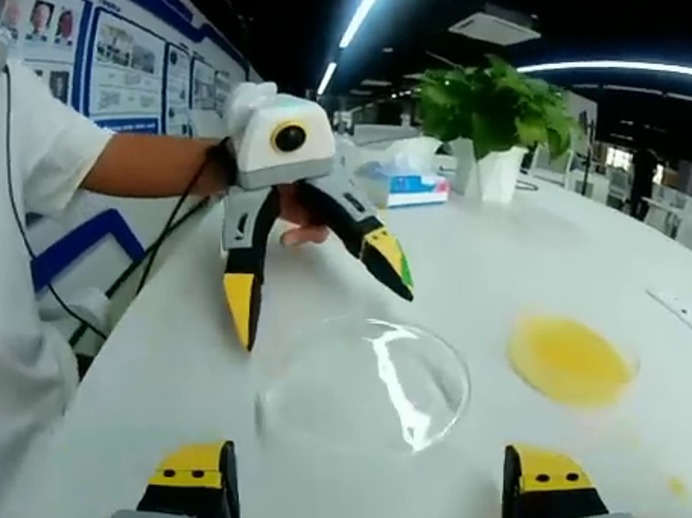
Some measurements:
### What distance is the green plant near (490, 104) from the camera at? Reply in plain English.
Somewhere near 498 millimeters.

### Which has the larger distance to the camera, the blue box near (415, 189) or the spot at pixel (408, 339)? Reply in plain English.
Looks like the blue box near (415, 189).

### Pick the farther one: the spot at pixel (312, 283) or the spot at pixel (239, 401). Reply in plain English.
The spot at pixel (312, 283), it's more distant.

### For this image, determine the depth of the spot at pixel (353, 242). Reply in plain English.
That's 227 millimeters.

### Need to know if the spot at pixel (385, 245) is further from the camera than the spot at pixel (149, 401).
Yes

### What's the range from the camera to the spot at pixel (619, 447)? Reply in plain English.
I'd estimate 107 millimeters.

